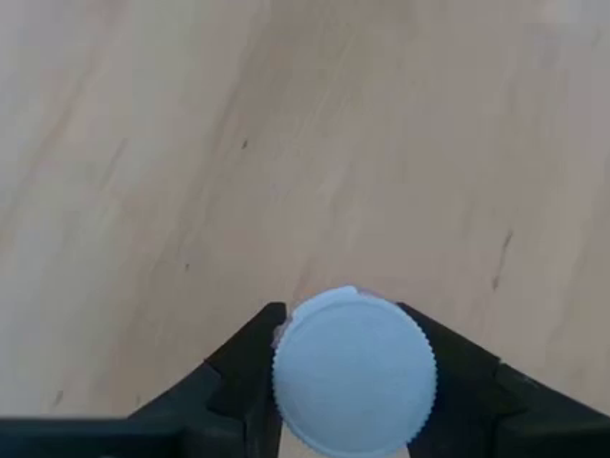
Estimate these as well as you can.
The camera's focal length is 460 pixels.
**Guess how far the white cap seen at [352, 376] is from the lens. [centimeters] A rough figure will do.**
8 centimeters.

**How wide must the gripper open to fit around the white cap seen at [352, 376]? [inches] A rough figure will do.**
1 inch.

